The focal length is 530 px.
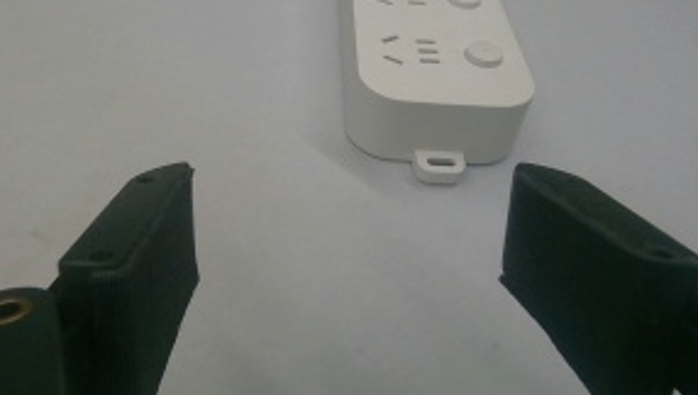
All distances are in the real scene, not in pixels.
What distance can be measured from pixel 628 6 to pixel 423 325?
0.821 ft

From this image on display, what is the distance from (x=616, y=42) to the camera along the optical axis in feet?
0.949

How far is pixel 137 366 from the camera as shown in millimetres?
70

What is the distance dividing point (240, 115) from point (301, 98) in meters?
0.028

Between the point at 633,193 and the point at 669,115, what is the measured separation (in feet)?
0.200

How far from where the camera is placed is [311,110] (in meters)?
0.225

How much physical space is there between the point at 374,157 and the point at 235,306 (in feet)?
0.269

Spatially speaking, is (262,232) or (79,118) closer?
(262,232)

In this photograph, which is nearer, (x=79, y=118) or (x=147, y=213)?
(x=147, y=213)

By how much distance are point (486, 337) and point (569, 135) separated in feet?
0.359

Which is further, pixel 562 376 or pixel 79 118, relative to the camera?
pixel 79 118

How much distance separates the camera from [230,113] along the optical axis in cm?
21.7

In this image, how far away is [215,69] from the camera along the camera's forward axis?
0.765ft

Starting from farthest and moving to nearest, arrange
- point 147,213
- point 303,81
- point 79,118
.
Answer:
point 303,81, point 79,118, point 147,213

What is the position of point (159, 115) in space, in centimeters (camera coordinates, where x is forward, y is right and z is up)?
(21.0, -7.8, 3.4)

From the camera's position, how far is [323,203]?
195 millimetres

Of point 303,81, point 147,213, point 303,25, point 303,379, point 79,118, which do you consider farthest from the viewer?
point 303,25

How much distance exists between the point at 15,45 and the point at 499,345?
0.237 m

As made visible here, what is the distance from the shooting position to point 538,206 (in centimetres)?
9.5

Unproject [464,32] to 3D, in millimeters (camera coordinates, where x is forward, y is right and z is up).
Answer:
(220, 47, 68)

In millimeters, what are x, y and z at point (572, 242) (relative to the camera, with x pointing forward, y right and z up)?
(87, 34, -7)

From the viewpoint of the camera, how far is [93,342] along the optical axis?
0.067 metres

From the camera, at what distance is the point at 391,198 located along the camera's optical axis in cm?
20.0
